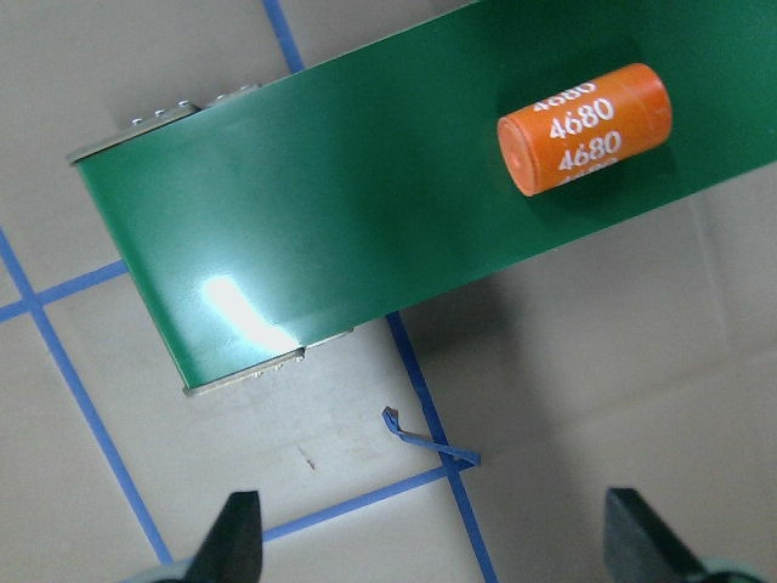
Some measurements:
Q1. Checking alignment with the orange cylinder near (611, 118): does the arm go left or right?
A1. right

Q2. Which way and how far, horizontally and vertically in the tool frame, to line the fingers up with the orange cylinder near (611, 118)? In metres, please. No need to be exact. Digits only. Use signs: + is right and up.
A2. [0.10, 0.13]

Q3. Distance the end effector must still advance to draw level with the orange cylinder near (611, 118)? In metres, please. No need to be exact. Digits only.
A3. 0.15

